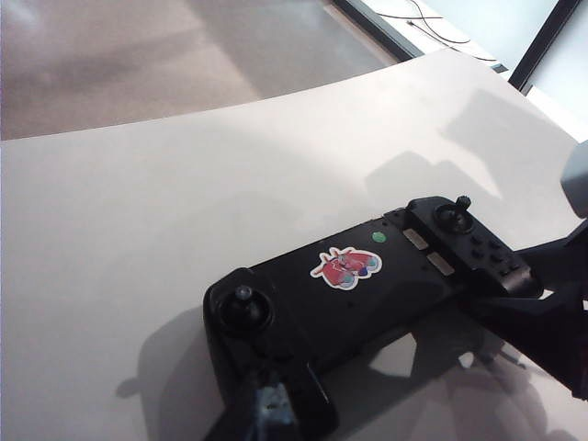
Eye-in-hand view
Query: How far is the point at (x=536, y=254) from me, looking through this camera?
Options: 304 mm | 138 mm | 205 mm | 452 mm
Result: 304 mm
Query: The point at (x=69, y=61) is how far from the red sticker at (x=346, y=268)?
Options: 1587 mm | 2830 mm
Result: 1587 mm
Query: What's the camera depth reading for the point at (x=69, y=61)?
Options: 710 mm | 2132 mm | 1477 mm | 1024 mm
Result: 1477 mm
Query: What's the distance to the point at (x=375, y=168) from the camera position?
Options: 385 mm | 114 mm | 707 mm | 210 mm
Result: 385 mm
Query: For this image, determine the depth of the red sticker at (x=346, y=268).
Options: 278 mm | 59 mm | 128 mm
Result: 278 mm
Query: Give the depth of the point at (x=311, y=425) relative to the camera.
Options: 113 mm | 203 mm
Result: 203 mm
